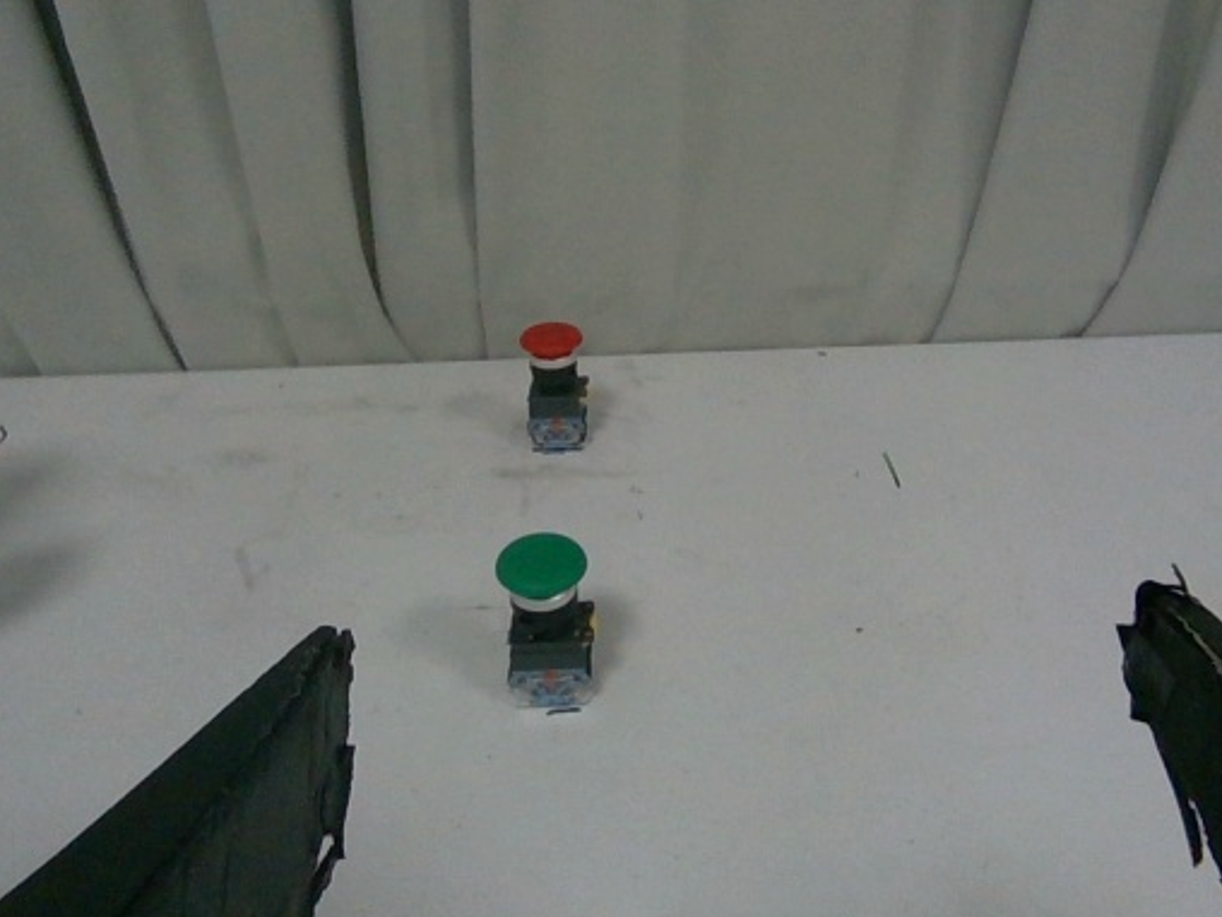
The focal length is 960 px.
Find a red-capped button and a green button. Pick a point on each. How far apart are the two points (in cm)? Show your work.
Red-capped button: pixel (547, 342), depth ≈ 58.0 cm
Green button: pixel (542, 566), depth ≈ 39.6 cm
Difference in the image plane ≈ 10.7 cm
Depth difference = 58.0 - 39.6 = 18.4 cm
Distance = √(difference in the image plane² + depth difference²) = √(10.7² + 18.4²) = 21.3 cm
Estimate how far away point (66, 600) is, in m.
0.500
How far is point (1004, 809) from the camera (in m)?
0.379
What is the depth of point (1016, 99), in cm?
59.2
